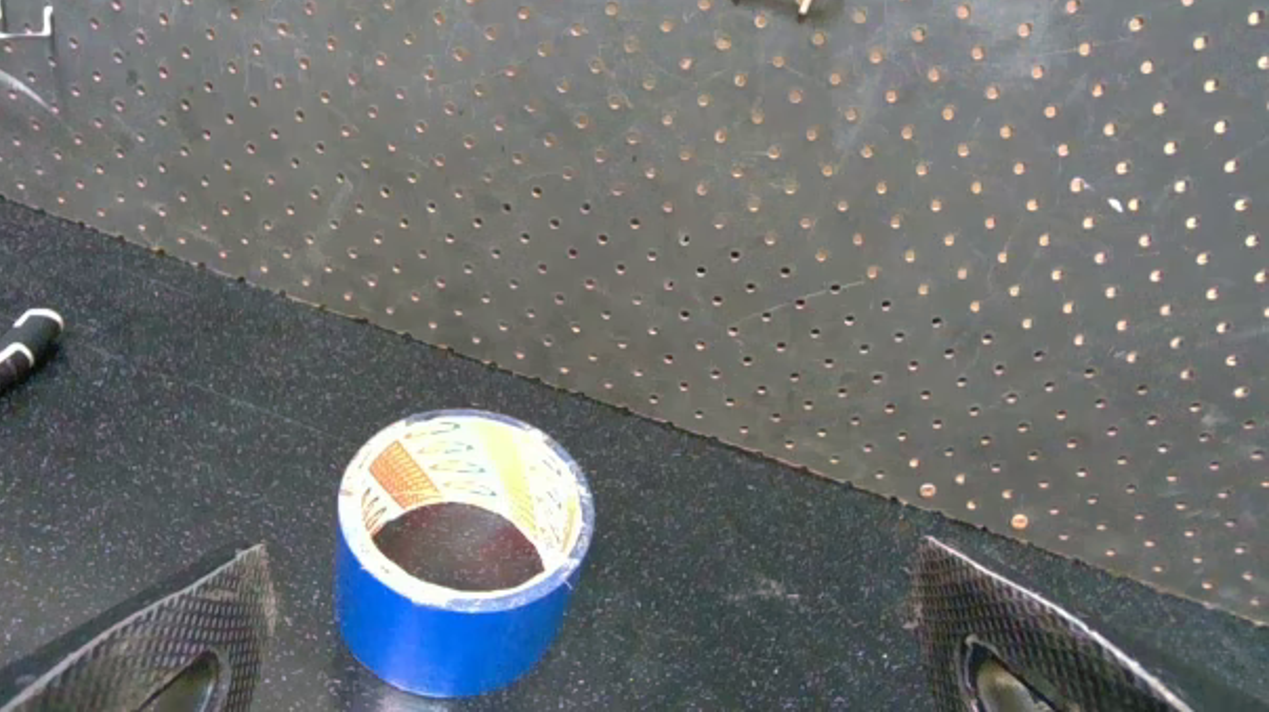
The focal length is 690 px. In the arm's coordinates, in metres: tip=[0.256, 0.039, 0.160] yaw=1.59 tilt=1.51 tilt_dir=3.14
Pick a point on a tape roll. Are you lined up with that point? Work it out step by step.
Tape roll: at (465, 545)
Spot straight below the gripper: below the image
Offset right in the image ≈ -0.017 m
Offset up in the image ≈ 0.127 m
Image right, in the arm's axes = (cos(yaw), sin(yaw)) = (cos(1.59), sin(1.59)) = (-0.019, 1.000)
Image up, in the arm's axes = (-sin(yaw), cos(yaw)) = (-1.000, -0.019)
Move = offset right × image right + offset up × image up = -0.017 × (-0.019, 1.000) + 0.127 × (-1.000, -0.019) = (-0.127, -0.019) m
Target = tip + move = (0.256, 0.039) + (-0.127, -0.019) = (0.129, 0.020) m
Distance to move = √((-0.127)² + (-0.019)²) = 0.128 m
Lined up (within 0.02 m)? 0.128 ≥ 0.02, so no
